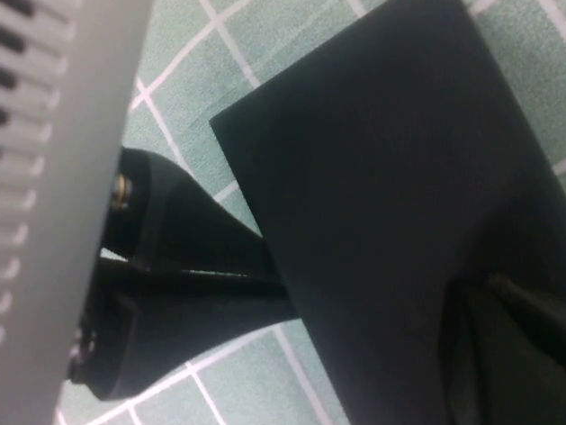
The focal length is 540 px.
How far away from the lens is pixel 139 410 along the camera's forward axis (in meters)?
0.238

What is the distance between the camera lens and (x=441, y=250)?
0.445 feet

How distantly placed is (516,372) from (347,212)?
0.070 meters

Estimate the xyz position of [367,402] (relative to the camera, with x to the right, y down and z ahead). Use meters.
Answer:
(0.023, 0.051, 0.147)

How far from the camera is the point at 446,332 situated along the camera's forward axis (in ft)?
0.385

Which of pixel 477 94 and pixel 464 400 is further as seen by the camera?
pixel 477 94

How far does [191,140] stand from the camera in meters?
0.217

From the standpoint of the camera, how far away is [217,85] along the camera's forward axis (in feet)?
0.686

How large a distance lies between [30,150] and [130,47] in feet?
0.054

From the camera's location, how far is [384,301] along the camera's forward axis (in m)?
0.143

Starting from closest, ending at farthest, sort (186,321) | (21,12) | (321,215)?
(21,12) → (186,321) → (321,215)

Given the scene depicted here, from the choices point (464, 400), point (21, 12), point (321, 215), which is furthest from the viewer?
point (321, 215)

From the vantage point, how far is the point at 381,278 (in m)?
0.143

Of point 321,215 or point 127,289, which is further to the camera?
point 321,215

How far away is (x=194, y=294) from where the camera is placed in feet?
0.418

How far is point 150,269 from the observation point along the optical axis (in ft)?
0.396

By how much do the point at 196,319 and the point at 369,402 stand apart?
0.054 meters

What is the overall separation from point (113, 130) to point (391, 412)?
0.113 metres

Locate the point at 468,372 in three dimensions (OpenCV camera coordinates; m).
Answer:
(0.035, 0.030, 0.102)

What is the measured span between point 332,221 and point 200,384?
112 mm

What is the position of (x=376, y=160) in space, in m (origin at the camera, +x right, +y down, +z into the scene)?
(0.024, -0.013, 0.140)

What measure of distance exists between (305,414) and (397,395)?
68mm
